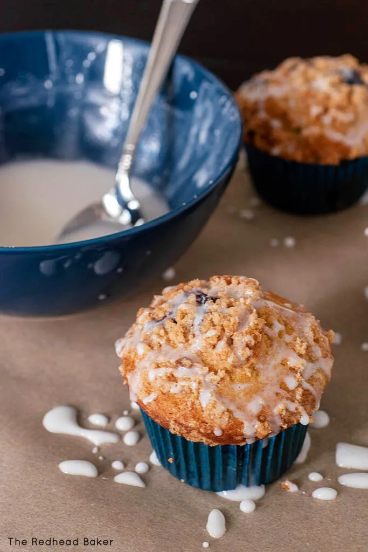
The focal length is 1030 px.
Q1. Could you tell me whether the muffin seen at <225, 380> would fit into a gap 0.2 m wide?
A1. yes

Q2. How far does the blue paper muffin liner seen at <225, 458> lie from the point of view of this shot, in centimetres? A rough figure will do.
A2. 37

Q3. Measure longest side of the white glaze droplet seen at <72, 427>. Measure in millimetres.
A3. 30

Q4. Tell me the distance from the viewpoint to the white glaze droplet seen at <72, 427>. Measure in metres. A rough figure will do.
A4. 0.40

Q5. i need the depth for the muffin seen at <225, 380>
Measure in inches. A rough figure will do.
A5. 14

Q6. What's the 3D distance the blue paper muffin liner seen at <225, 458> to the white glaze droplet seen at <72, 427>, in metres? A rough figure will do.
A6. 0.07

